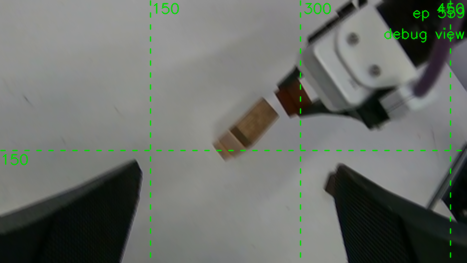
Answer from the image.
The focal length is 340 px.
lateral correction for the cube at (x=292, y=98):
right
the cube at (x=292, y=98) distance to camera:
32.9 cm
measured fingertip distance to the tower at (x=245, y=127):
23.4 cm
